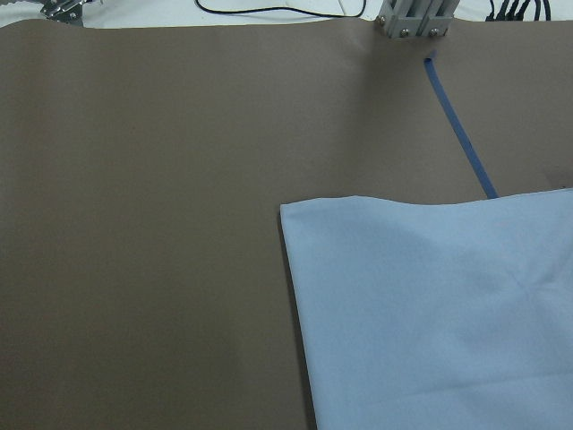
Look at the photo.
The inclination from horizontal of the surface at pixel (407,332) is 1 deg.
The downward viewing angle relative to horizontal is 60 deg.
